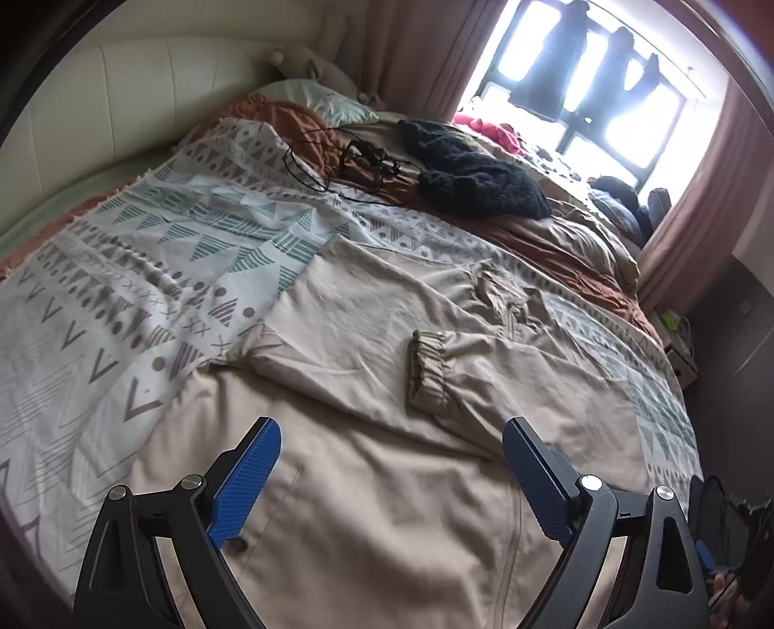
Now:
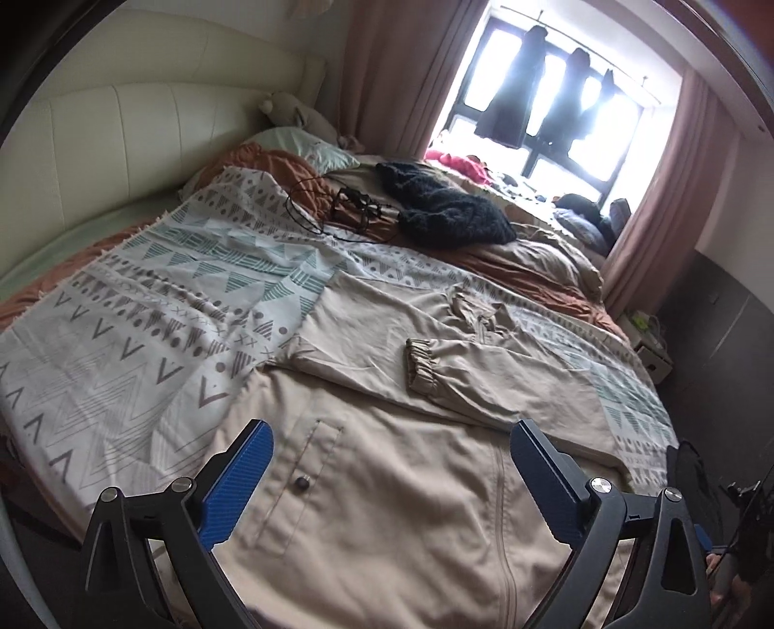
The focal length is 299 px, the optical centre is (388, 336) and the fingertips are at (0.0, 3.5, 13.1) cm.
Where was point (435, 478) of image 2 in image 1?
[426, 542]
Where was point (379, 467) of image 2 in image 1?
[347, 529]
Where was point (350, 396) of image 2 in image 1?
[323, 414]
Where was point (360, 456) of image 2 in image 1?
[322, 513]
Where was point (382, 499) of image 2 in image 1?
[347, 571]
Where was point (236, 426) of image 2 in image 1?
[161, 453]
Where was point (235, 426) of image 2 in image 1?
[159, 454]
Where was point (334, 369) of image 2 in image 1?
[303, 375]
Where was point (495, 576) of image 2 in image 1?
out of view
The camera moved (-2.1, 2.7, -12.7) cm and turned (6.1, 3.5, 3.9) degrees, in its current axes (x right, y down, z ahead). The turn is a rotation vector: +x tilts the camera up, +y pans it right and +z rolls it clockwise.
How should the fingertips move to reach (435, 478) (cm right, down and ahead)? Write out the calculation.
In image 1: (426, 542)
Lens distortion: too large to triangulate
Depth ~ 31.5 cm
Right of the camera ~ 5.4 cm
Down from the camera ~ 16.5 cm
Offset = (right, down, depth) - fingertips = (5.4, 16.5, 31.5) - (0.0, 3.5, 13.1) = (5.4, 13.0, 18.4) cm
Would closing now pinch that exact spot? no
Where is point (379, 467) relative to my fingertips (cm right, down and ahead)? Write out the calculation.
In image 1: (347, 529)
Lens distortion: too large to triangulate
Depth ~ 29.8 cm
Right of the camera ~ -1.0 cm
Down from the camera ~ 14.0 cm
Offset = (right, down, depth) - fingertips = (-1.0, 14.0, 29.8) - (0.0, 3.5, 13.1) = (-1.0, 10.5, 16.7) cm
Would closing now pinch that exact spot? no
